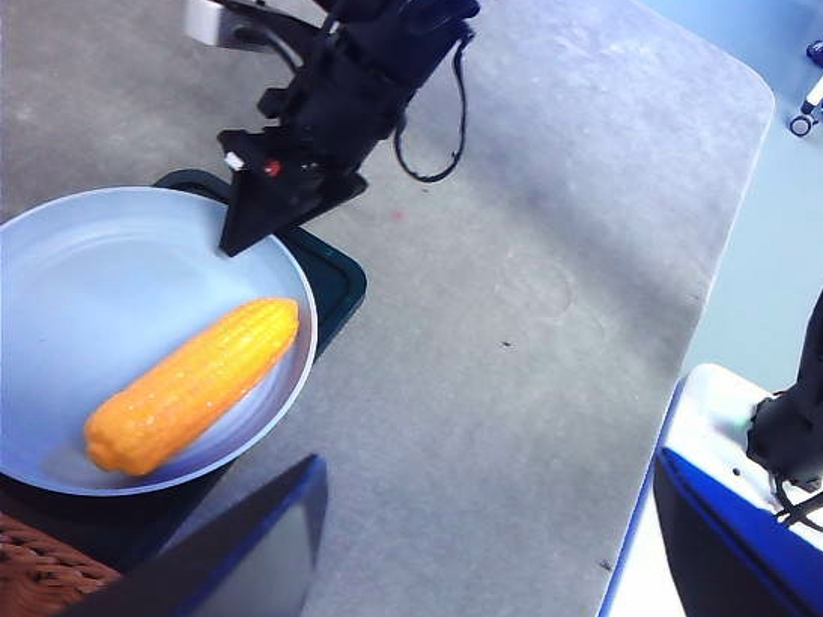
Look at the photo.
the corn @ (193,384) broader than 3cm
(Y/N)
Y.
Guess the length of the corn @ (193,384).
14cm.
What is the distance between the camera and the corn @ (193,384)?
38cm.
